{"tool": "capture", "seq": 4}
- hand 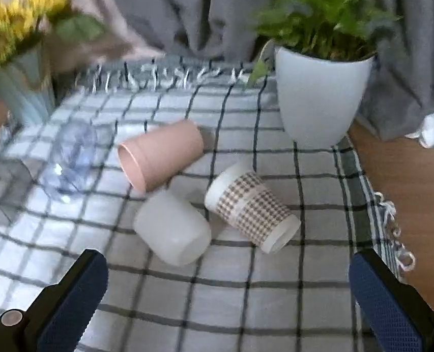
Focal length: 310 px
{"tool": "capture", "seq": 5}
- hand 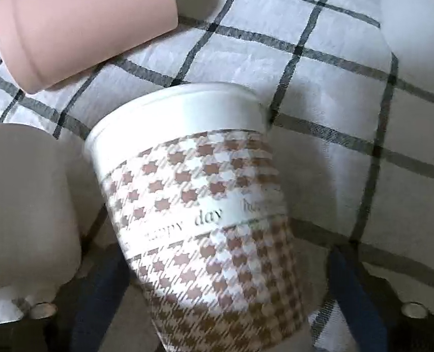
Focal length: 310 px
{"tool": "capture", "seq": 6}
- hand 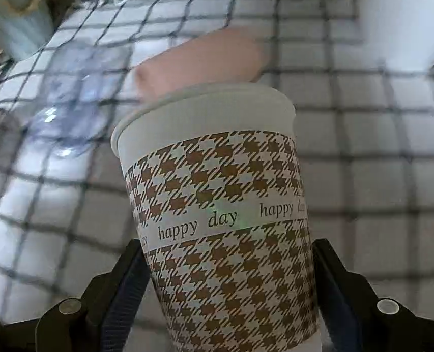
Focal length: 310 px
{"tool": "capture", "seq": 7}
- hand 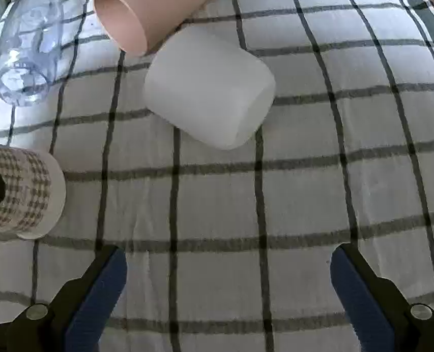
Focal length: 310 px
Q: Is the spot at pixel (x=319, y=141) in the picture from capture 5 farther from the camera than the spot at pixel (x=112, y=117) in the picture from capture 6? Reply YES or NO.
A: NO.
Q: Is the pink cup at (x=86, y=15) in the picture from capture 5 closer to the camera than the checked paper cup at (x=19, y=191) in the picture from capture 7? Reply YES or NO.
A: YES.
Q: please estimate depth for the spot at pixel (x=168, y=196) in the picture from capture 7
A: Around 21.0 cm.
